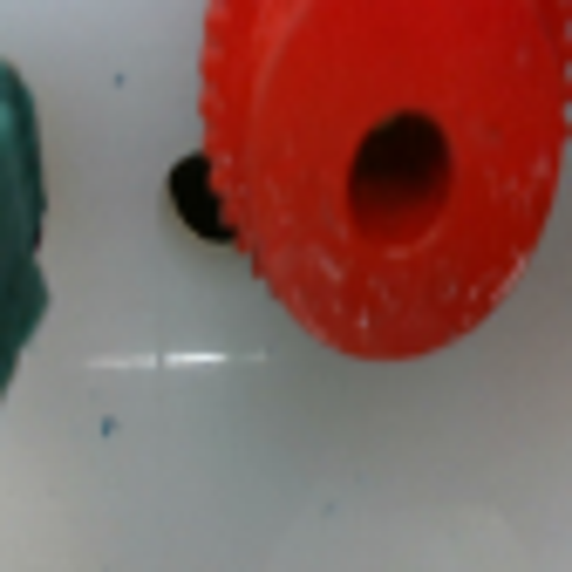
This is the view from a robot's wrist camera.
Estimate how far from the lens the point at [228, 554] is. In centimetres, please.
42.5 centimetres or so.

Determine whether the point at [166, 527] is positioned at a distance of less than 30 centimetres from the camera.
No.

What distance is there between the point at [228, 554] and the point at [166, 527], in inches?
Looks like 2.4 inches.

